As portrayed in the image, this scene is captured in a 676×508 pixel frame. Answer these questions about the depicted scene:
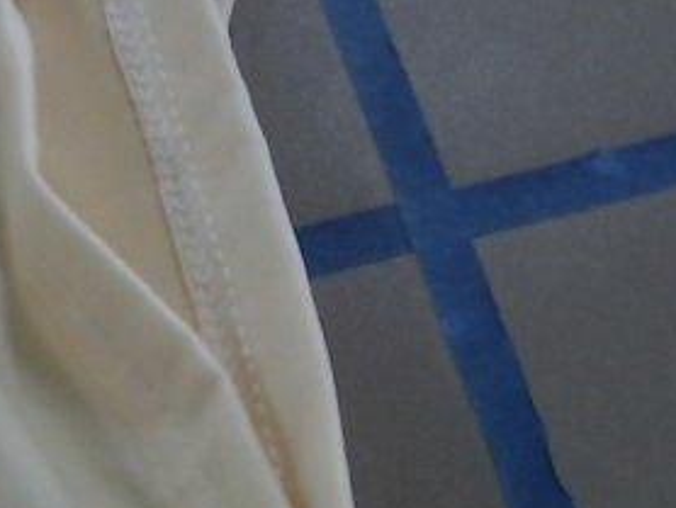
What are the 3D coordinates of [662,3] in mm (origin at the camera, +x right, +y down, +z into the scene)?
(58, -45, 222)

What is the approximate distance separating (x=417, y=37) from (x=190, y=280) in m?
0.067

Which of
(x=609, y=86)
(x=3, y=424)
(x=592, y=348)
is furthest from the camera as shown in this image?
(x=609, y=86)

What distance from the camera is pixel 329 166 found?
0.202m

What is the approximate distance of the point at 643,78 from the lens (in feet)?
0.701

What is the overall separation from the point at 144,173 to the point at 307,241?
3.0 cm

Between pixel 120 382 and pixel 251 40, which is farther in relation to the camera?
pixel 251 40

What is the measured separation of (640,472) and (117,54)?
11.2 centimetres

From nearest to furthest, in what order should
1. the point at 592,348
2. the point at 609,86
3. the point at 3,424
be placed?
the point at 3,424
the point at 592,348
the point at 609,86

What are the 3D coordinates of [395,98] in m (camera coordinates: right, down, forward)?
(0.010, -0.028, 0.209)

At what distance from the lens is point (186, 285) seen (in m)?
0.181

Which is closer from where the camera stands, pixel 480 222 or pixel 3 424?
pixel 3 424

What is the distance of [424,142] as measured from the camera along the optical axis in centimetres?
20.5

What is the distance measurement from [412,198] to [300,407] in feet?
0.155

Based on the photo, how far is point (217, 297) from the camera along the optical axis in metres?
0.180

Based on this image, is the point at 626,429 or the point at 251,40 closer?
the point at 626,429

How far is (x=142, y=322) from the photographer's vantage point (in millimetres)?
175

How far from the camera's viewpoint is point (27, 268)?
18.0cm

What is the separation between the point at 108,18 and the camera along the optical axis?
0.667 ft

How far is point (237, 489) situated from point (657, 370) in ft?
0.234

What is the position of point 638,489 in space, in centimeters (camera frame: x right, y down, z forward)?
(4.6, 3.6, 17.8)

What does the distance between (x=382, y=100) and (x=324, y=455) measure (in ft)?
0.233

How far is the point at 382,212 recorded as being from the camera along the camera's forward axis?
7.82 inches
